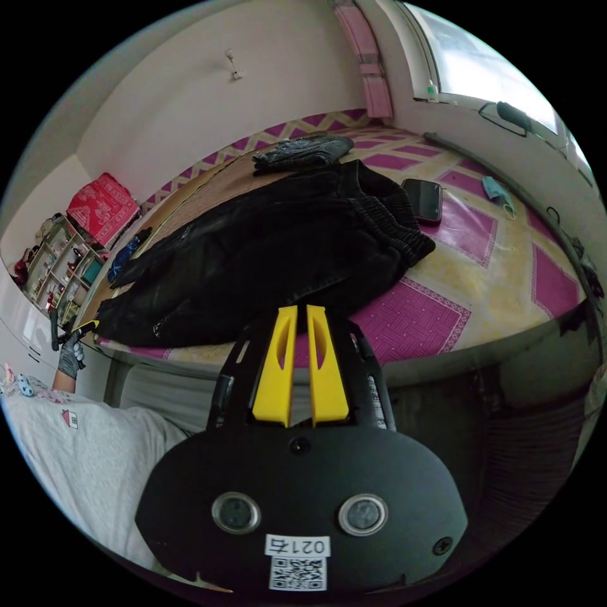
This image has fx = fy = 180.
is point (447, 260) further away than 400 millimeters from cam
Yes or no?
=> no
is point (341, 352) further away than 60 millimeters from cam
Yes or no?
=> yes
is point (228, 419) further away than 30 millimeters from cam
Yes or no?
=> yes
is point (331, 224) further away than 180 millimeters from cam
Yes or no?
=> yes
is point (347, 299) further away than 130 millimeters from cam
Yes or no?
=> yes
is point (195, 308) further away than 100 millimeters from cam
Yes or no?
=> yes
